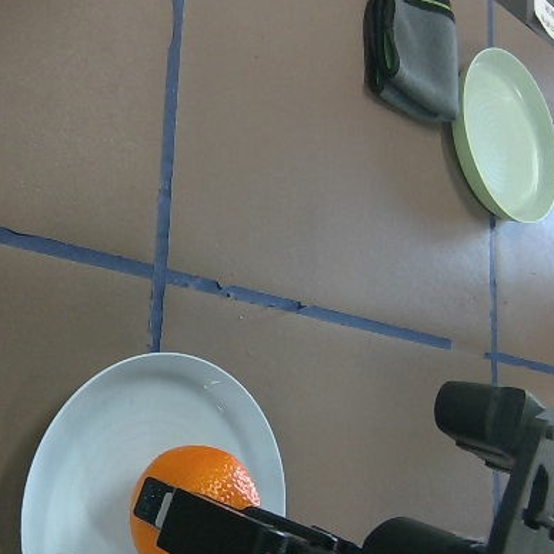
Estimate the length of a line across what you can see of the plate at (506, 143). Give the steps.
True size ≈ 18.6 cm
Opposite edges: (482, 50), (525, 221)
Size in pixels = √((525 − 482)² + (221 − 50)²) = 176 px
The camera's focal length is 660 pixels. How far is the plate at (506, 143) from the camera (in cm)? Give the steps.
Depth = focal length × true size ÷ size in pixels = 660 × 18.6 ÷ 176 = 69.8 cm
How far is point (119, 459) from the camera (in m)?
0.402
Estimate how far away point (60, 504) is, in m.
0.377
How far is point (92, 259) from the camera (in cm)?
40.9
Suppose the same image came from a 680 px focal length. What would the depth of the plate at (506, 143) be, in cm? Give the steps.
Depth = focal length × true size ÷ size in pixels = 680 × 18.6 ÷ 176 = 71.9 cm
